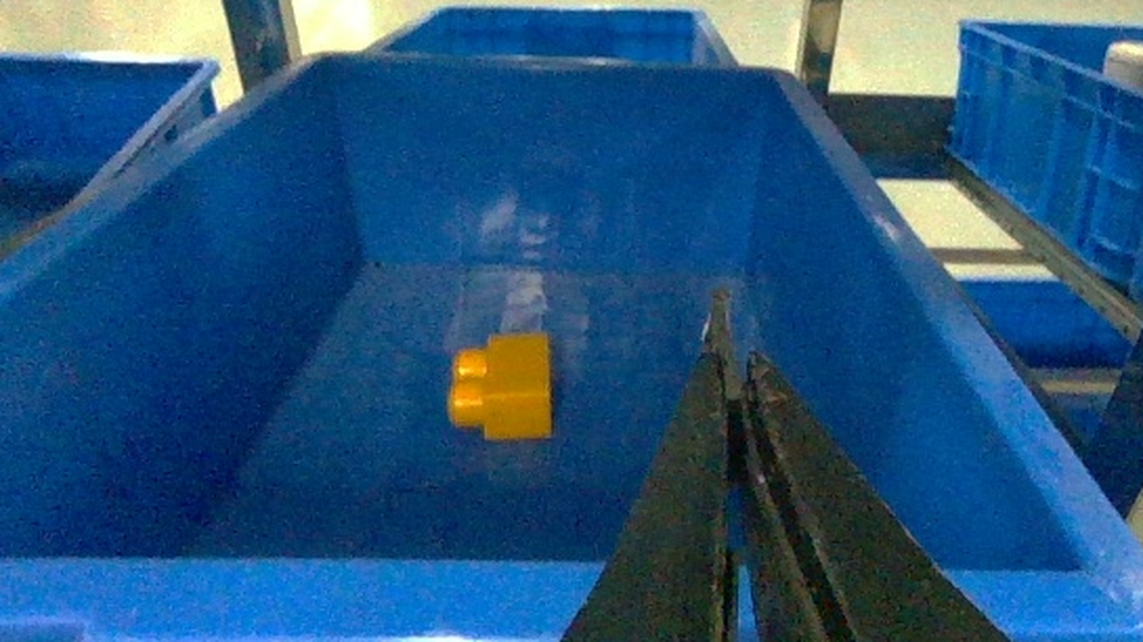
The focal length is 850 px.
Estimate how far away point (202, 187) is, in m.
0.430
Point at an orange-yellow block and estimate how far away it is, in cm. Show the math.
Position in the image: (502, 382)
Edges: (451, 387), (552, 387)
Apparent size = 552 - 451 = 101 px
True size ≈ 5.9 cm
Distance = focal length · true size / apparent size = 850 · 5.9 / 101 = 49.7 cm
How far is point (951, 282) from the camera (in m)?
0.333
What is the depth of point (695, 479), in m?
0.076
